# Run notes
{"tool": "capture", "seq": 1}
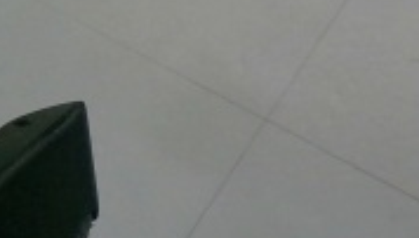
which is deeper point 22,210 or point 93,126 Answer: point 93,126
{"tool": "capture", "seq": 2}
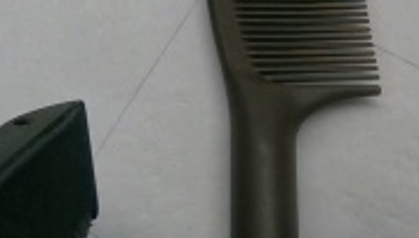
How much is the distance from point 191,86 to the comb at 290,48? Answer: ~33 mm
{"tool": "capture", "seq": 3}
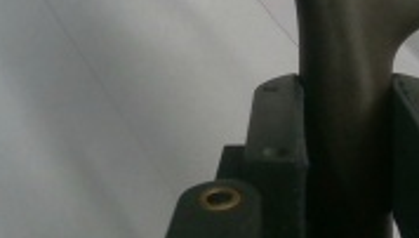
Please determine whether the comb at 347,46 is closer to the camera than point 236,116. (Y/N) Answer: Y
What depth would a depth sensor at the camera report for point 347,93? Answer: ~81 mm
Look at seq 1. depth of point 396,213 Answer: ~181 mm
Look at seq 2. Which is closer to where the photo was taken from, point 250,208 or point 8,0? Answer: point 250,208
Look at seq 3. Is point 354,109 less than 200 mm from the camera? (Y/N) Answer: Y
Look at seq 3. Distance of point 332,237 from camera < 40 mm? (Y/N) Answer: N
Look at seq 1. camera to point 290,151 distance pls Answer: ~202 mm
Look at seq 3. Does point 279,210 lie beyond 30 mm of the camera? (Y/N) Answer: Y
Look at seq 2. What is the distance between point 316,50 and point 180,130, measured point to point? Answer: ~49 mm
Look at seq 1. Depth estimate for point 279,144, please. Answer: ~205 mm
